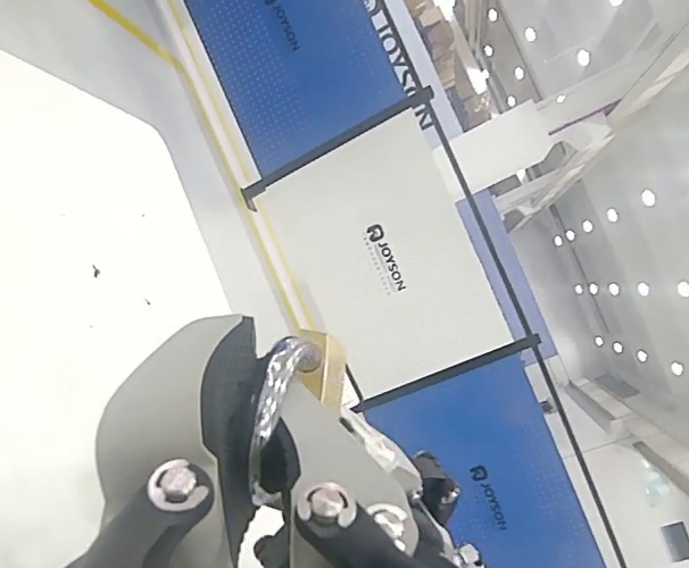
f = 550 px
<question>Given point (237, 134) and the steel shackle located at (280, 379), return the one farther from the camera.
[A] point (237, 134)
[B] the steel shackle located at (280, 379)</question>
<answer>A</answer>
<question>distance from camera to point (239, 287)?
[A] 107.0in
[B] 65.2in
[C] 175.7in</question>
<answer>A</answer>
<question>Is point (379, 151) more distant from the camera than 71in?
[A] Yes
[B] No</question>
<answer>A</answer>
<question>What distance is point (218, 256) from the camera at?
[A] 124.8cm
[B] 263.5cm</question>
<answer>B</answer>
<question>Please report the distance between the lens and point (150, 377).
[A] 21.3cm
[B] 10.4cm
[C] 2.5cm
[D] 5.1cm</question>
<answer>B</answer>
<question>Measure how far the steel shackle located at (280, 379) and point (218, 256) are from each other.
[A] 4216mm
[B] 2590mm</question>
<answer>B</answer>
